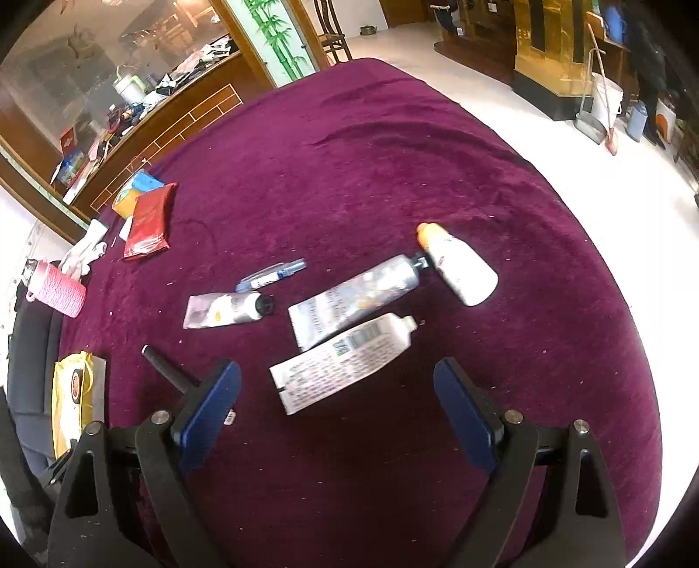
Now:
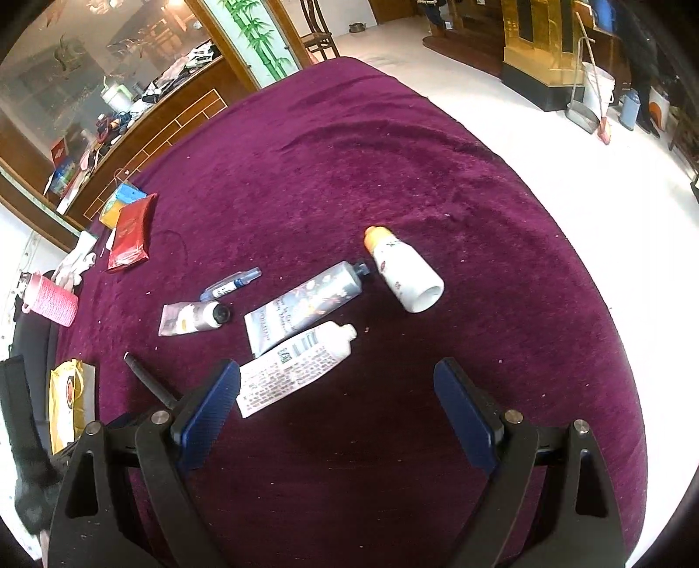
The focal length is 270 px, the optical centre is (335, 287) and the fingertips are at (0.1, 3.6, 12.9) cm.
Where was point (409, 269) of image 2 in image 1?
[467, 264]
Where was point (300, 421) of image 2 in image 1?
[351, 416]
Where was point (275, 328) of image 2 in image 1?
[328, 320]
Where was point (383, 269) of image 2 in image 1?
[441, 264]
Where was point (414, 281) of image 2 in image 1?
[473, 276]
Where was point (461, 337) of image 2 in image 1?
[509, 330]
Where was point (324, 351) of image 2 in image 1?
[386, 342]
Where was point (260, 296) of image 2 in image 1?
[305, 288]
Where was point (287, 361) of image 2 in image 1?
[344, 353]
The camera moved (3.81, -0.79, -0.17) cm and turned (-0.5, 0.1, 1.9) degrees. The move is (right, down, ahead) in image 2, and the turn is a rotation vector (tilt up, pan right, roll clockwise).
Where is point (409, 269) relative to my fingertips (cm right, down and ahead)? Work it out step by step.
Same point in image 1: (467, 264)
Lens distortion: too large to triangulate
Depth by eye ≈ 15.6 cm
Right of the camera = (x − centre x) × depth / focal length = (409 − 335) × 15.6 / 270 = 4.3 cm
Down from the camera = (y − centre y) × depth / focal length = (269 − 287) × 15.6 / 270 = -1.0 cm
Offset = (right, down, depth) − fingertips = (4.3, -1.0, 15.6) − (0.1, 3.6, 12.9) = (4.2, -4.6, 2.7) cm
Between the fingers? no
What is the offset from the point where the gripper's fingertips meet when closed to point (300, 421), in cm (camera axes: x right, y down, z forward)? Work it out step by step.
Same point in image 1: (351, 416)
Lens distortion: too large to triangulate
Depth by eye ≈ 16.3 cm
Right of the camera ≈ -2.4 cm
Down from the camera ≈ 9.0 cm
Offset = (right, down, depth) − fingertips = (-2.4, 9.0, 16.3) − (0.1, 3.6, 12.9) = (-2.5, 5.4, 3.4) cm
Between the fingers? no
